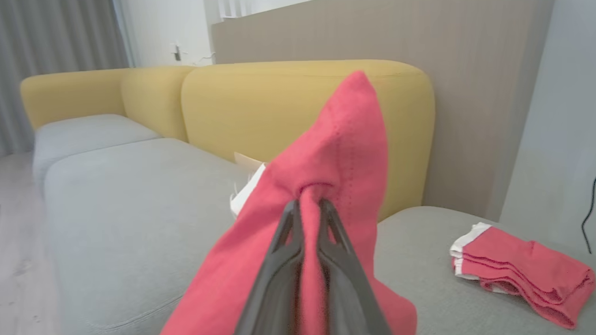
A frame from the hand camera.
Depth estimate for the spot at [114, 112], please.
around 2.324 m
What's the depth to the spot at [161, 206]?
around 0.685 m
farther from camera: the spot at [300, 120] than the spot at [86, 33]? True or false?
false
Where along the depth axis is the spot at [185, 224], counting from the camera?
around 0.610 m
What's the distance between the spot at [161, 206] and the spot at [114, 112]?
around 2.073 m
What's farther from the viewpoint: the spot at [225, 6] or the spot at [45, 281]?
the spot at [225, 6]
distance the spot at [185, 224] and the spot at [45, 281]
around 0.806 m
